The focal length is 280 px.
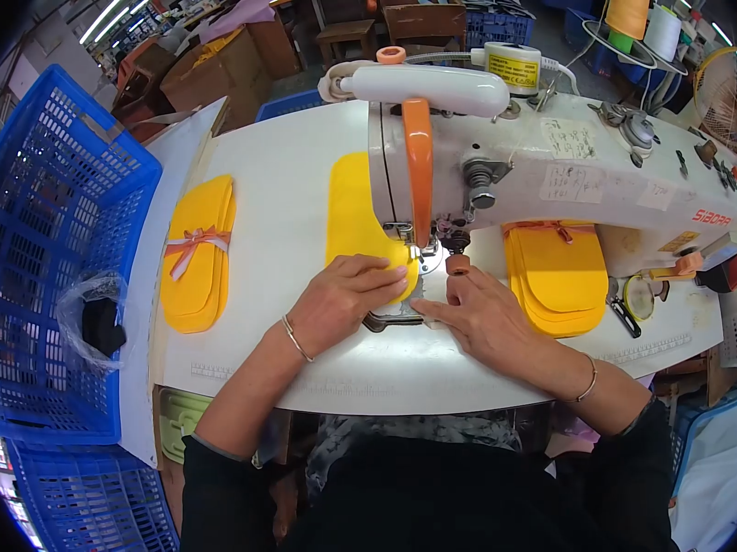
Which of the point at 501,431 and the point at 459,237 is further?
the point at 501,431

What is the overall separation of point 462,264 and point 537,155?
0.10 meters

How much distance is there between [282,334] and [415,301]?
0.496 feet

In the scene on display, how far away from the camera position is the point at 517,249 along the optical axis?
0.990 feet

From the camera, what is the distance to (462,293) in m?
0.28

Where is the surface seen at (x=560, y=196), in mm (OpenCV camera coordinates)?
(125, -52, 149)

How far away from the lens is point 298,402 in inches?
12.52

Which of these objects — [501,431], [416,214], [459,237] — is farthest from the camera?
[501,431]

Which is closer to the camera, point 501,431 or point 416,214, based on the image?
point 416,214

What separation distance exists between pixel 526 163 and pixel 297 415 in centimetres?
66.9

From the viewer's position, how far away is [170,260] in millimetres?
382

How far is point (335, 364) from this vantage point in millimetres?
323

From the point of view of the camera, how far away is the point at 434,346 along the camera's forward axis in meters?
0.31

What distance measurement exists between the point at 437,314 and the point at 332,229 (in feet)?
0.58

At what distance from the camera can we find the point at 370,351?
0.32 metres

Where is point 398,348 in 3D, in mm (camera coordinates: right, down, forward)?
(34, 84, 317)

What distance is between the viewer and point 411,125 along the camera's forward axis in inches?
4.26

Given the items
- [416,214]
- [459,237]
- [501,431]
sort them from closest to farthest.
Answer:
[416,214] → [459,237] → [501,431]

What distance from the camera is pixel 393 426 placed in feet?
1.54

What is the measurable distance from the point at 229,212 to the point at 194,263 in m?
0.10

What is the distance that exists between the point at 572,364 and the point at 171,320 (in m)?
0.55

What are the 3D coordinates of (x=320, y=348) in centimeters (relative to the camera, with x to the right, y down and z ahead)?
(-5.0, 7.5, 28.8)
